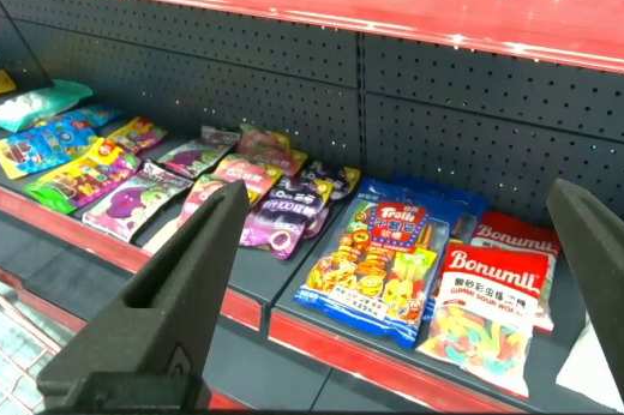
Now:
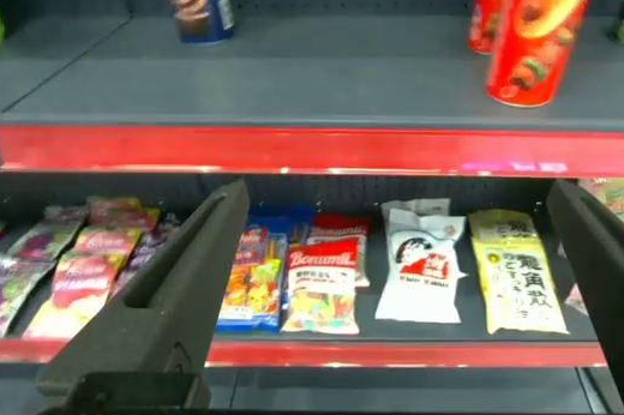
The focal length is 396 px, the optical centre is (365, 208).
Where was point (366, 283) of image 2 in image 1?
[549, 325]
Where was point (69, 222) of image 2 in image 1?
[218, 146]
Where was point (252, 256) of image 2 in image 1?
[402, 238]
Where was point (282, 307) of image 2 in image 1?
[423, 318]
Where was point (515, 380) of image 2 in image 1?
out of view
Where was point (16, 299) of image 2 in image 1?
[150, 207]
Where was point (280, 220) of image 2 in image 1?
[444, 203]
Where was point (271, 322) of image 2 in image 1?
[409, 334]
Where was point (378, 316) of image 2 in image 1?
[561, 381]
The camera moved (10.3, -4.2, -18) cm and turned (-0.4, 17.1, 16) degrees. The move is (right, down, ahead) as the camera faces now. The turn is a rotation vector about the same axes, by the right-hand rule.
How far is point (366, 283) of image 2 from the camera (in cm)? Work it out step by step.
In image 1: (549, 325)
Lens distortion: small
Corrected for the turn = (549, 325) rotated by (0.4, -17.1, -16) degrees = (442, 277)
Shift in x = 442 - 366 = 76 px
Pixels from centre = 442 - 365 = 77 px
Depth = (focal length * move right - pixels from centre * move ahead) / shift = (396 * 10.3 - 77 * (-18)) / 76 = (4078.8 - (-1386)) / 76 = 5464.8 / 76 = 71.9 cm
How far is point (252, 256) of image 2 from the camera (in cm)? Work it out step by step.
In image 1: (402, 238)
Lens distortion: small
Corrected for the turn = (402, 238) rotated by (0.4, -17.1, -16) degrees = (291, 241)
Shift in x = 291 - 252 = 39 px
Pixels from centre = 291 - 365 = -74 px
Depth = (focal length * move right - pixels from centre * move ahead) / shift = (396 * 10.3 - (-74) * (-18)) / 39 = (4078.8 - 1332) / 39 = 2746.8 / 39 = 70.4 cm
